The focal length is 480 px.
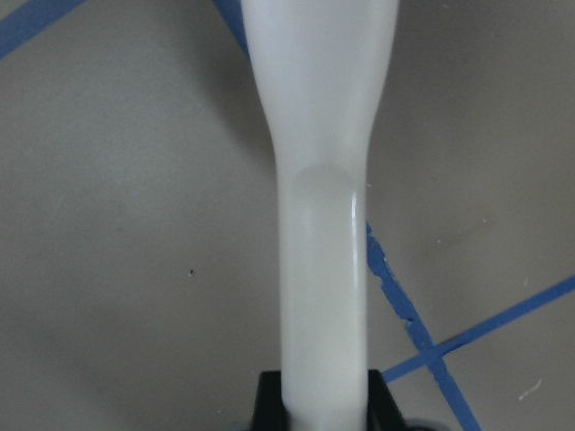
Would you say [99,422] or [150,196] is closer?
[150,196]

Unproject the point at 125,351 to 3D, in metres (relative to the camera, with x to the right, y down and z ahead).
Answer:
(-0.081, 0.068, 0.241)

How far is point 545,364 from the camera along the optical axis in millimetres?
282

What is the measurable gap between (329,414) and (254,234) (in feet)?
0.362

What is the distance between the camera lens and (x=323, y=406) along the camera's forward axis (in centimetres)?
12.0

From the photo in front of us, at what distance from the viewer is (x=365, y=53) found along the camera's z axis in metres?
0.110

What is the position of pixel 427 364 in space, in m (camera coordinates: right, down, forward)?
(0.079, 0.084, 0.270)

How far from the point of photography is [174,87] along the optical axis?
0.186 metres

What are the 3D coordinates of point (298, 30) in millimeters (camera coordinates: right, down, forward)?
(2, -40, 106)

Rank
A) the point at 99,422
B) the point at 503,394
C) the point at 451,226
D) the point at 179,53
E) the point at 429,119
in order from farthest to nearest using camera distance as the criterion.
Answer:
the point at 503,394, the point at 99,422, the point at 451,226, the point at 429,119, the point at 179,53

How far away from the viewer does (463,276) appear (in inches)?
9.63

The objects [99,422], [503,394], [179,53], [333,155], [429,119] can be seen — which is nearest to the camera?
[333,155]

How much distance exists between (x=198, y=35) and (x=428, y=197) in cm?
12.1

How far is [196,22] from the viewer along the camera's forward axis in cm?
17.7

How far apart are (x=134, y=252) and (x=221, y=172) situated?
0.180ft

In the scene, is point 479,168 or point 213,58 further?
point 479,168

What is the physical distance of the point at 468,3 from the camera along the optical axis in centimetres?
18.6

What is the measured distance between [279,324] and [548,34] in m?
0.174

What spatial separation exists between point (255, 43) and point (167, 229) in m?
0.118

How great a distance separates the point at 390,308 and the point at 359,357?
0.132 m

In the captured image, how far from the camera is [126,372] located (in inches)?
9.72

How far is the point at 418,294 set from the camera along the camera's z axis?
0.247 meters

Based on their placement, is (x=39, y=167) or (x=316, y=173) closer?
(x=316, y=173)
